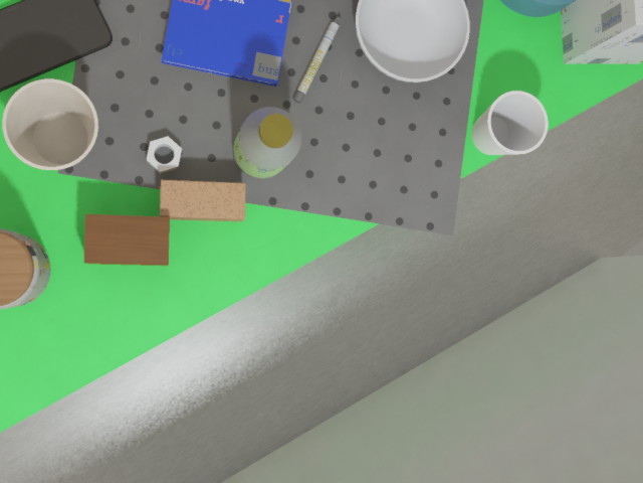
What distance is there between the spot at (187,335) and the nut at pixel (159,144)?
72.3 cm
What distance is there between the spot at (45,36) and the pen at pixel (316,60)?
27.5 cm
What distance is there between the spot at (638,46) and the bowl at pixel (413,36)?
23.9 cm
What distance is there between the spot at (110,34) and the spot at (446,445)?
63.7 cm
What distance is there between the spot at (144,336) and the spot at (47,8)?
34.3 cm
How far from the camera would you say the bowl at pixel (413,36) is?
102.5 cm
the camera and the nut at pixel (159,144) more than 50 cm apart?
yes
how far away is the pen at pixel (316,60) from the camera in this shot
100.0 cm
